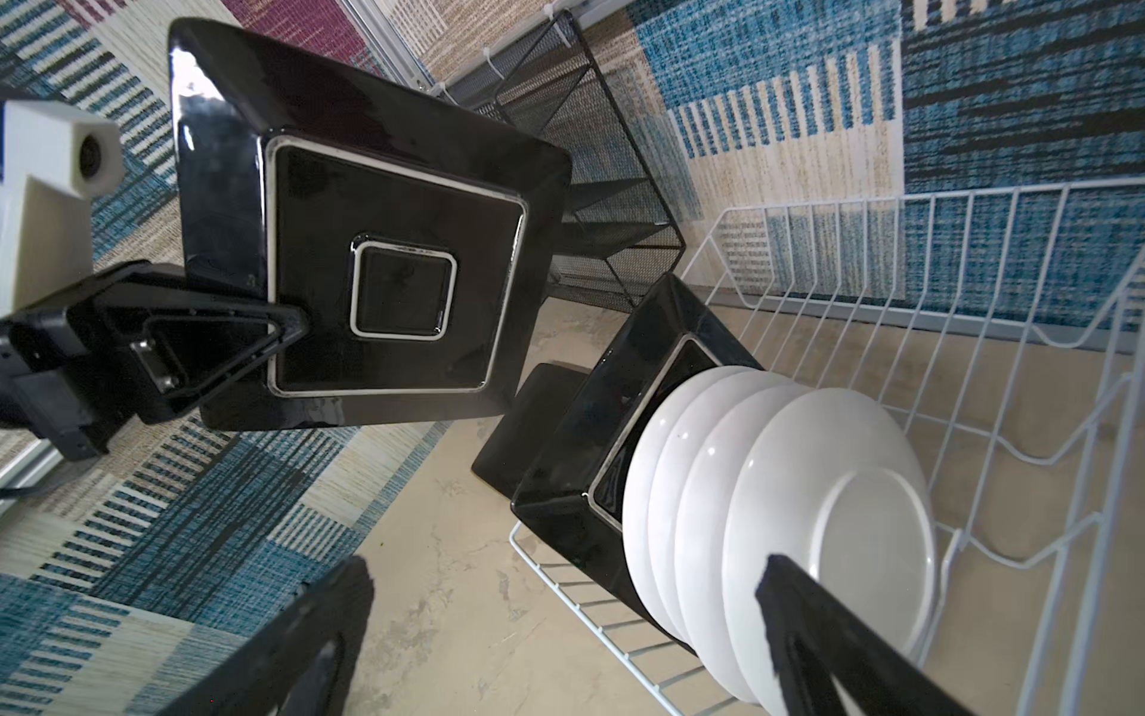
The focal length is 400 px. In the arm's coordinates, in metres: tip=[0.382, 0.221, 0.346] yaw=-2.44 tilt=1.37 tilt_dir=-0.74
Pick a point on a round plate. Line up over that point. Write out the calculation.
Round plate: pixel (829, 496)
Spot straight below the gripper: below the image
Error right in the image ≈ 0.075 m
Error up in the image ≈ 0.084 m
Image right, in the arm's axes = (cos(yaw), sin(yaw)) = (cos(-2.44), sin(-2.44)) = (-0.764, -0.645)
Image up, in the arm's axes = (-sin(yaw), cos(yaw)) = (0.645, -0.764)
Move = error right × image right + error up × image up = 0.075 × (-0.764, -0.645) + 0.084 × (0.645, -0.764) = (-0.003, -0.113) m
New position = tip + move = (0.382, 0.221) + (-0.003, -0.113) = (0.379, 0.108) m
Length of the move = √((-0.003)² + (-0.113)²) = 0.113 m
Lined up to begin with (within 0.02 m)? 0.113 ≥ 0.02, so no
